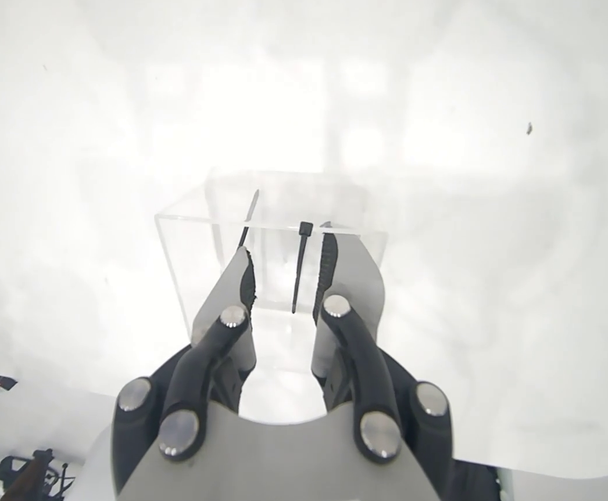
lens-to-spot at (217, 78) distance: 11.2cm
nearer of the spot at (4, 263) and the spot at (472, 221): The spot at (472, 221)
larger camera distance the spot at (140, 210) or the spot at (85, 346): The spot at (85, 346)
range to the spot at (360, 317): 8.7cm
spatial distance the spot at (85, 346) to the spot at (360, 317): 28.4cm
